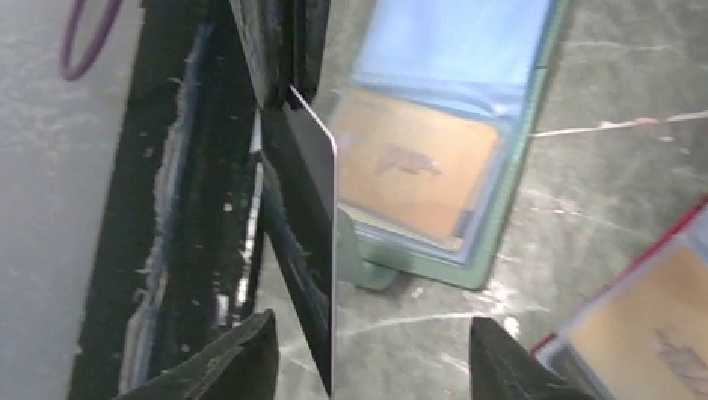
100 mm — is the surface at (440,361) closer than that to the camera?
No
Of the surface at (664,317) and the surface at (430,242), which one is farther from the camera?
The surface at (430,242)
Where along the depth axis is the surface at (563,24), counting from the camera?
294 mm
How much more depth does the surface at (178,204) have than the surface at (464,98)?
83 mm
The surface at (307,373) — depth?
304 mm
